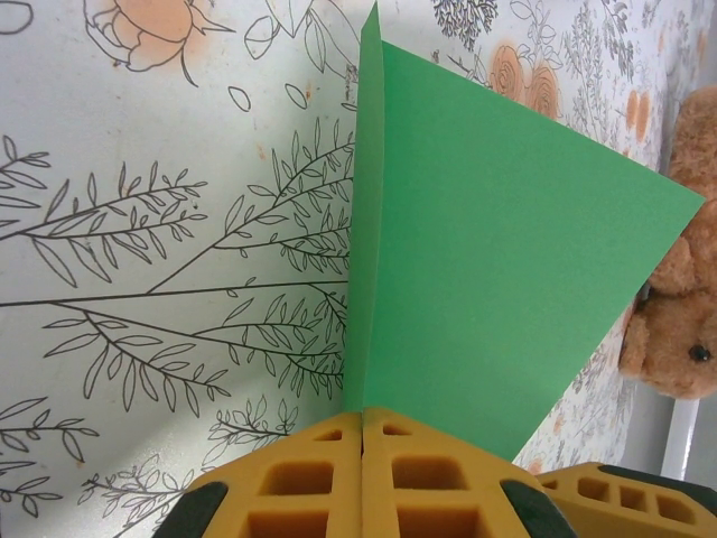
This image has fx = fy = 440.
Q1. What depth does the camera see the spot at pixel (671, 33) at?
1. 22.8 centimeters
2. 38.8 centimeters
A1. 2

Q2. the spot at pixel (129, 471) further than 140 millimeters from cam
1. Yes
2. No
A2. 2

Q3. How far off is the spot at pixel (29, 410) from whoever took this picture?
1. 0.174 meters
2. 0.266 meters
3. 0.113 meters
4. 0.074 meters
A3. 4

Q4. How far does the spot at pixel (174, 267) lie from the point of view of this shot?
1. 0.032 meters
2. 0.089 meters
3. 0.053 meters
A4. 2

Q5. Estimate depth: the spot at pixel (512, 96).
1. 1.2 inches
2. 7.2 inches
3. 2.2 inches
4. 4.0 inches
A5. 2

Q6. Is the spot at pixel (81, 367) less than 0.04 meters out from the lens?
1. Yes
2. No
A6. 2

